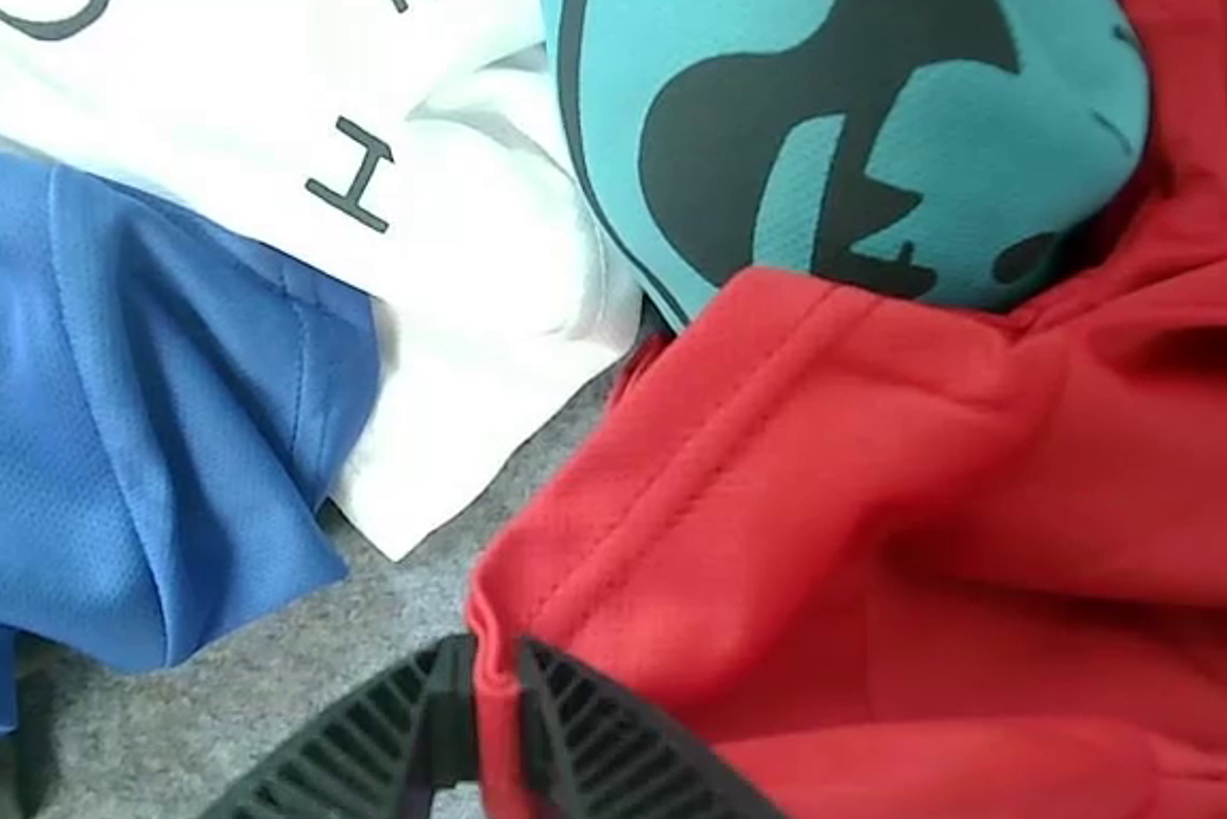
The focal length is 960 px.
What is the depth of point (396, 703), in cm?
11.5
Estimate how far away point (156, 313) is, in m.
0.178
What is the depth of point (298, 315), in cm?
19.2
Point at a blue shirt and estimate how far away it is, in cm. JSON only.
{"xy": [81, 415], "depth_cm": 17.7}
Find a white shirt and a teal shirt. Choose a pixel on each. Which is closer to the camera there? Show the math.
White shirt: pixel (400, 181), depth ≈ 18.8 cm
Teal shirt: pixel (866, 118), depth ≈ 12.8 cm
Comparison: 12.8 < 18.8
Answer: teal shirt
